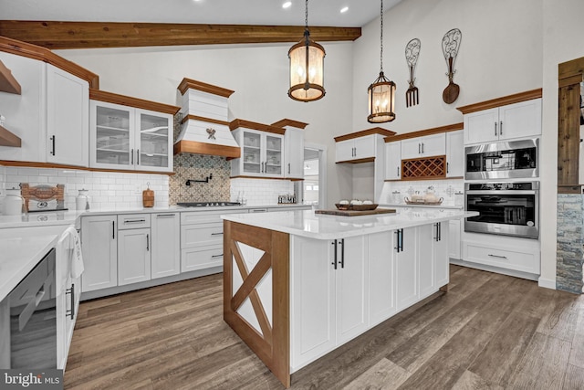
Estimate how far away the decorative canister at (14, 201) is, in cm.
233.8
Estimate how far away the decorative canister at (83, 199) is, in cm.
304.3
